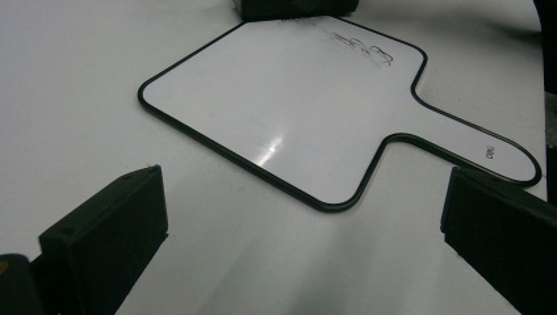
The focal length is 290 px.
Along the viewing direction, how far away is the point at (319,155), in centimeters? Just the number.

17.5

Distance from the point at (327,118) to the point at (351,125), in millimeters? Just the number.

17

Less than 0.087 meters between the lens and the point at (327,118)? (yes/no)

no

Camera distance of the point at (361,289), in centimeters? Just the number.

13.2

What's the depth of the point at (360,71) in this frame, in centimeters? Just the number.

23.4

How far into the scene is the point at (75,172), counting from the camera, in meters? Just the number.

0.157

